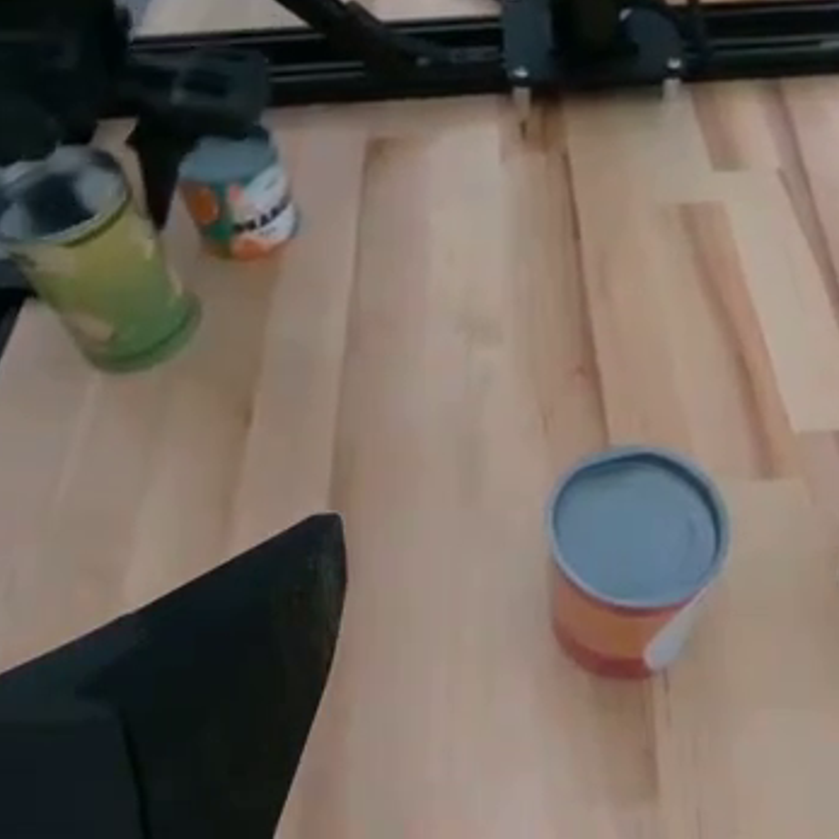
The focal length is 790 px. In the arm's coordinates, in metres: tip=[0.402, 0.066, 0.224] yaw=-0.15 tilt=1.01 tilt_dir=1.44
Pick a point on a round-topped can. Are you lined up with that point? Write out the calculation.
Round-topped can: at (235, 189)
Going straight down, the gripper lands at: (582, 834)
Error right in the image ≈ -0.189 m
Error up in the image ≈ 0.319 m
Image right, in the arm's axes = (cos(yaw), sin(yaw)) = (cos(-0.15), sin(-0.15)) = (0.989, -0.149)
Image up, in the arm's axes = (-sin(yaw), cos(yaw)) = (0.149, 0.989)
Move = error right × image right + error up × image up = -0.189 × (0.989, -0.149) + 0.319 × (0.149, 0.989) = (-0.139, 0.344) m
Goal = tip + move = (0.402, 0.066) + (-0.139, 0.344) = (0.263, 0.410) m
Distance to move = √((-0.139)² + 0.344²) = 0.371 m
Lined up (within 0.02 m)? 0.371 ≥ 0.02, so no
